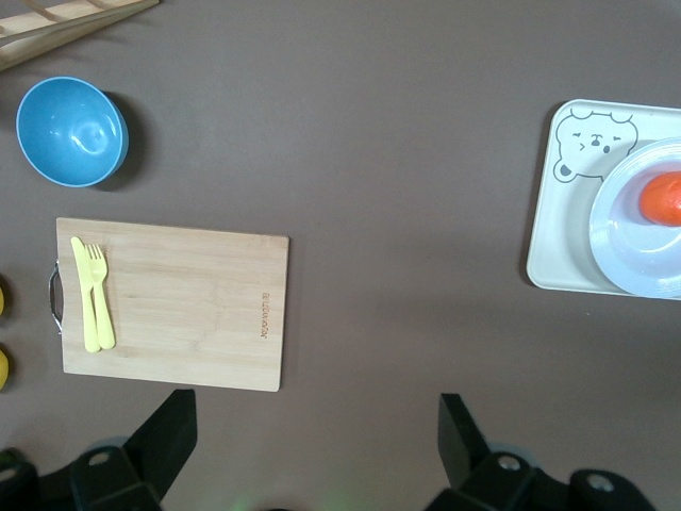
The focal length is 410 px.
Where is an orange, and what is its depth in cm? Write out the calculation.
Location: (661, 196)
Endpoints: (660, 175), (660, 224)
Size in pixels = 224 - 175 = 49 px
Physical size: about 6.6 cm
Distance = focal length * physical size / size in pixels = 410 * 6.6 / 49 = 55.2 cm
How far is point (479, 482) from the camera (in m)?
0.100
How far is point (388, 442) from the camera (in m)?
0.655
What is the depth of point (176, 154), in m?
0.573
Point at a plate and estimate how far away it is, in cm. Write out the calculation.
Location: (636, 250)
Endpoints: (635, 152), (635, 294)
Size in pixels = 294 - 152 = 142 px
Physical size: about 20.5 cm
Distance = focal length * physical size / size in pixels = 410 * 20.5 / 142 = 59.2 cm
